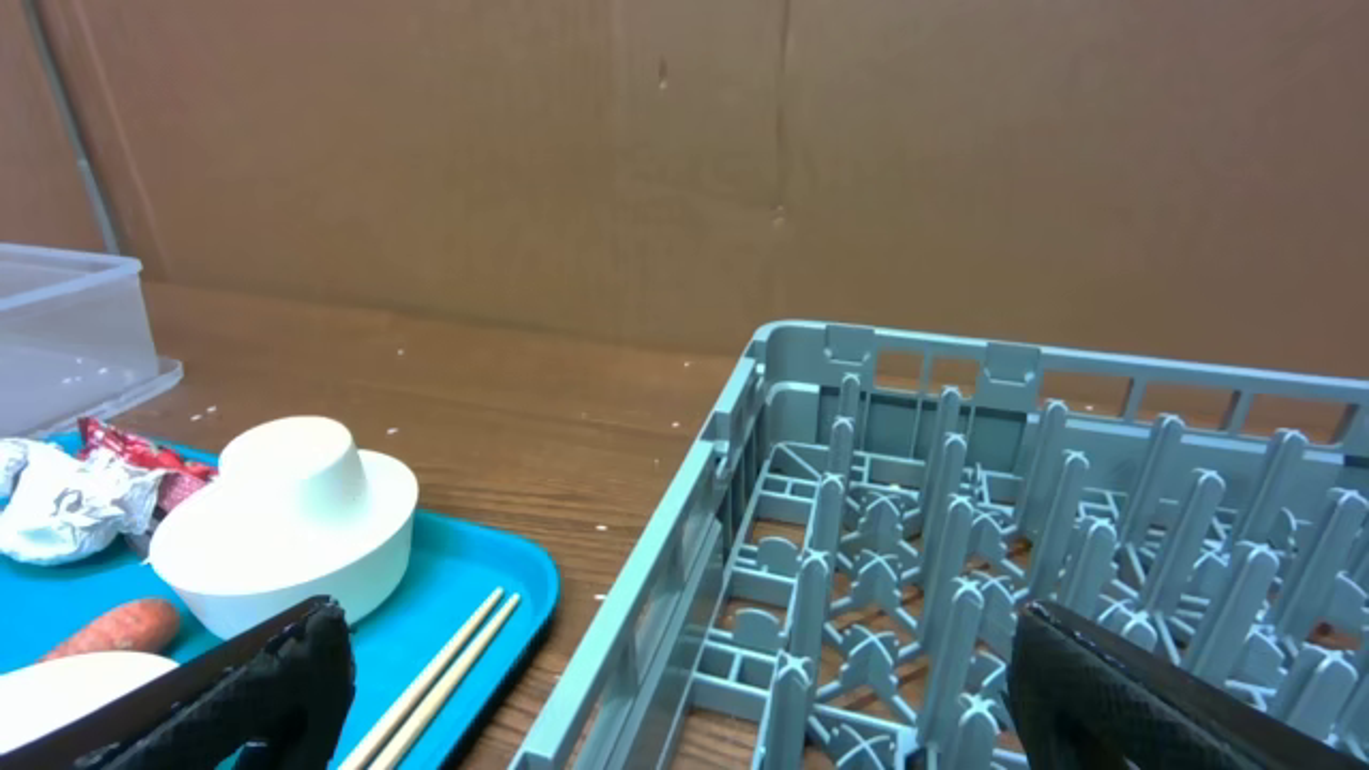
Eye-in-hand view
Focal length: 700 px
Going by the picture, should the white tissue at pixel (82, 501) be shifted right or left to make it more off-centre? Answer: left
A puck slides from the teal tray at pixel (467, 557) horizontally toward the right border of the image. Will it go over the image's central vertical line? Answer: yes
